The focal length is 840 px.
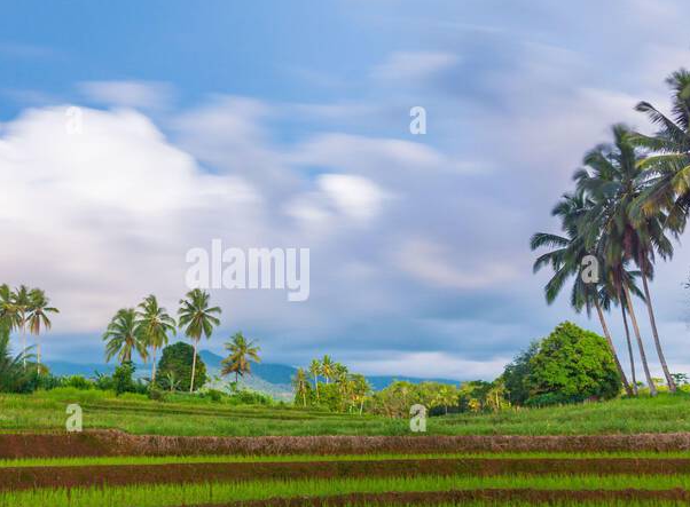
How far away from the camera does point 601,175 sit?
4326cm

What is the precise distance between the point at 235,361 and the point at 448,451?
54323 mm

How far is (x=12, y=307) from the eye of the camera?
2550 inches

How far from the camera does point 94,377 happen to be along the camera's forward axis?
152ft

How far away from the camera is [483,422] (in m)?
26.2

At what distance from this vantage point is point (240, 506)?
9621 millimetres

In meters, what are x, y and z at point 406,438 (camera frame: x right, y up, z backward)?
(1.32, -4.13, -18.50)

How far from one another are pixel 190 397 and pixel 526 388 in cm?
1972

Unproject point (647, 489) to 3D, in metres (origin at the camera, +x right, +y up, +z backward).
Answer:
(3.90, -3.11, -11.22)

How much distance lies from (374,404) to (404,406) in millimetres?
6836

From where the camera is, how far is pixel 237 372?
72.3 meters

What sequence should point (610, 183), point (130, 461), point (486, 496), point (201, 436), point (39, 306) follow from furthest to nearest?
point (39, 306), point (610, 183), point (201, 436), point (130, 461), point (486, 496)

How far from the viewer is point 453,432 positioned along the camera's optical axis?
72.7ft

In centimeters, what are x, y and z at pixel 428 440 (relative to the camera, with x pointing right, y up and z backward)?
(180, -416, -1854)

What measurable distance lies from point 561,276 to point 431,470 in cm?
3085

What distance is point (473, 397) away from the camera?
70579mm

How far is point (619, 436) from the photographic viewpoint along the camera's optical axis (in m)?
18.5

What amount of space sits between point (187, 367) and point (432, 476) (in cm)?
5558

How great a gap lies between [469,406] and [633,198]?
105 ft

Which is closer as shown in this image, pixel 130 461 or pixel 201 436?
pixel 130 461

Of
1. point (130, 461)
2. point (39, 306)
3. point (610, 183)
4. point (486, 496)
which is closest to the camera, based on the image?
point (486, 496)

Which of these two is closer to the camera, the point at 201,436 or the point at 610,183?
the point at 201,436
